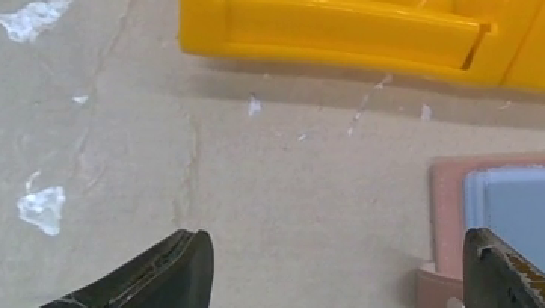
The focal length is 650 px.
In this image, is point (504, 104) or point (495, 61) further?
point (504, 104)

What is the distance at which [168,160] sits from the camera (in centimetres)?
25.4

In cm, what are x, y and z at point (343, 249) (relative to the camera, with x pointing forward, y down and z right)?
(25.8, 3.8, 2.9)

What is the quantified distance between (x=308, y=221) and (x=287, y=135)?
3.5 cm

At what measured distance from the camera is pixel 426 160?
264 mm

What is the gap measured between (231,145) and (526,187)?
0.121 m

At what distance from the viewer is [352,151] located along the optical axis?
0.856ft

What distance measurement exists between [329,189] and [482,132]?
7.1cm

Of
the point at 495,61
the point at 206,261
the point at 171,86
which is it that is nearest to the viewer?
the point at 206,261

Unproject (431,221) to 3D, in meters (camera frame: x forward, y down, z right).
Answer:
(0.263, 0.028, 0.066)

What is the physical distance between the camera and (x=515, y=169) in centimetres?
26.2

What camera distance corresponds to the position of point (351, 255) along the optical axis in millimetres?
258

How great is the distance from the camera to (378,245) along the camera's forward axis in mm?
260

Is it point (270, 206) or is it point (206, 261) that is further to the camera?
point (270, 206)

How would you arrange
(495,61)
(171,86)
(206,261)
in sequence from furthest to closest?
(171,86) → (495,61) → (206,261)

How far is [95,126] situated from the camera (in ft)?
0.826

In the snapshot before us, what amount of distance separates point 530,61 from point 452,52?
30 millimetres

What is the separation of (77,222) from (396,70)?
0.129m

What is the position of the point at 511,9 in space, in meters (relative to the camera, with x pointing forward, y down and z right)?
(0.216, -0.050, 0.084)

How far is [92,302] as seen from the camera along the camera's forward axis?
10.1 centimetres

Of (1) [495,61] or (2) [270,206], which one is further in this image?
(2) [270,206]

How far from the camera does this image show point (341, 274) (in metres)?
0.257
